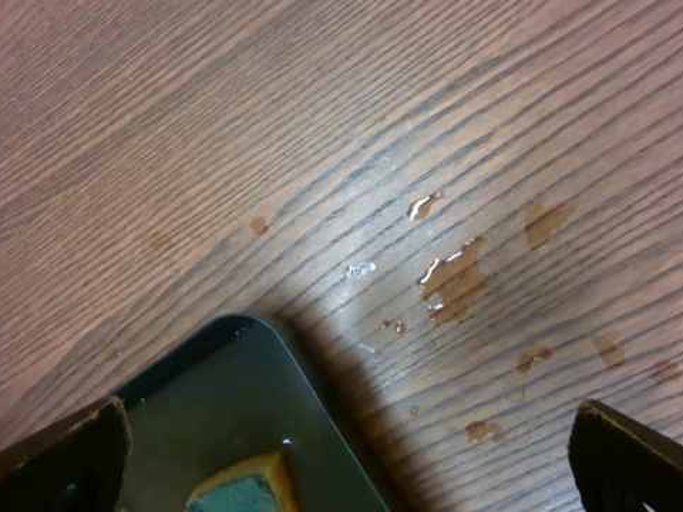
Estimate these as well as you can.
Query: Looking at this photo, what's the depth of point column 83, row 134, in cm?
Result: 27.5 centimeters
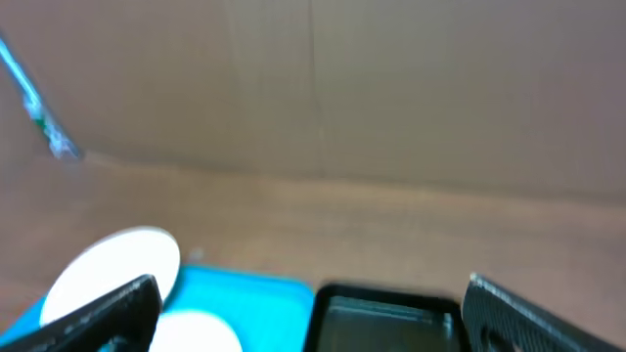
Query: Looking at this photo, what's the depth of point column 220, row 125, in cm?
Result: 70.3 centimeters
